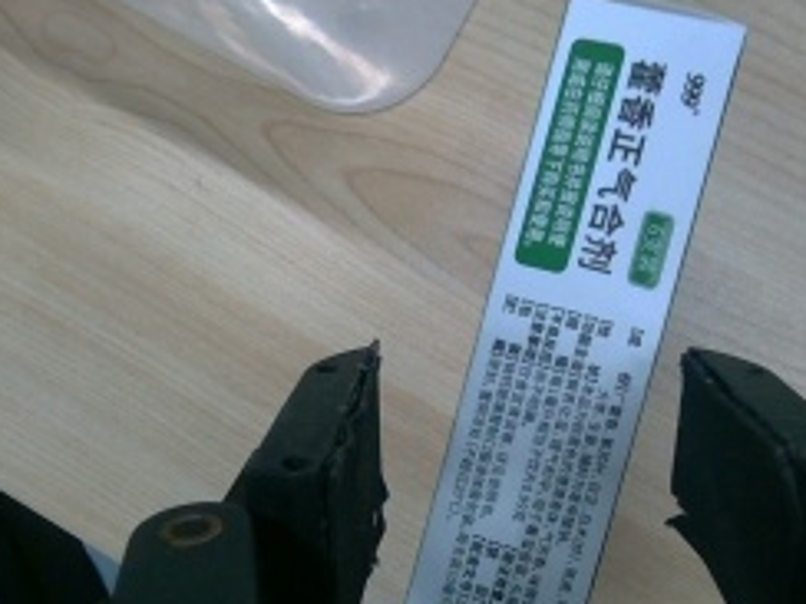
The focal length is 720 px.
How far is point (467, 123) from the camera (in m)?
0.20
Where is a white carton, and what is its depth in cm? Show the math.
Pixel: (563, 407)
Opposite edges: (471, 364), (640, 410)
Size in pixels = √((640 − 471)² + (410 − 364)²) = 175 px
Physical size ≈ 2.7 cm
Distance from the camera = focal length × physical size ÷ size in pixels = 720 × 2.7 ÷ 175 = 11.1 cm
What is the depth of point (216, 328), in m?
0.21
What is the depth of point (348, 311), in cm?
20.6
